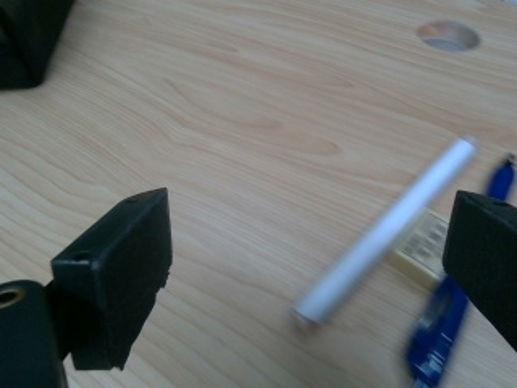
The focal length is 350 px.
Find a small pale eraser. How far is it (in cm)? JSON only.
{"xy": [414, 256], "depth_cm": 15.5}
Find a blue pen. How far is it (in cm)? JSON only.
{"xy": [433, 338], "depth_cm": 13.6}
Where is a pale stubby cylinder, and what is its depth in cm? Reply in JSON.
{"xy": [332, 290], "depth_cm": 14.9}
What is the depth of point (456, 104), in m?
0.23
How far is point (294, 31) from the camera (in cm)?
29.6
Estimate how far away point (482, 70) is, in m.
0.26
